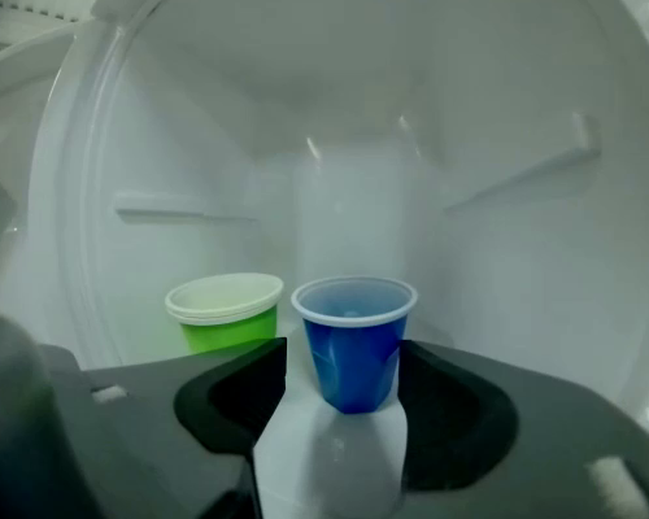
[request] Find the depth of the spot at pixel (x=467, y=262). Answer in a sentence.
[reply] The spot at pixel (x=467, y=262) is at a depth of 12 centimeters.
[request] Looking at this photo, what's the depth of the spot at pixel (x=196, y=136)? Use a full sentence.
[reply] The distance from the camera to the spot at pixel (x=196, y=136) comes out to 15 centimeters.
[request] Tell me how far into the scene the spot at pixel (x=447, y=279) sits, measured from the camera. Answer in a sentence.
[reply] The estimated depth of the spot at pixel (x=447, y=279) from the camera is 14 centimeters.
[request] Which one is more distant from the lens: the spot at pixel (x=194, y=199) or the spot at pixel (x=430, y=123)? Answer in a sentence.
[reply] Between the spot at pixel (x=194, y=199) and the spot at pixel (x=430, y=123), the greater distance from the camera belongs to the spot at pixel (x=194, y=199).
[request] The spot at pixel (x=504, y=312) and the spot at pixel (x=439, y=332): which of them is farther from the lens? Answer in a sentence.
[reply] Of the spot at pixel (x=504, y=312) and the spot at pixel (x=439, y=332), the one sitting further away is the spot at pixel (x=439, y=332).
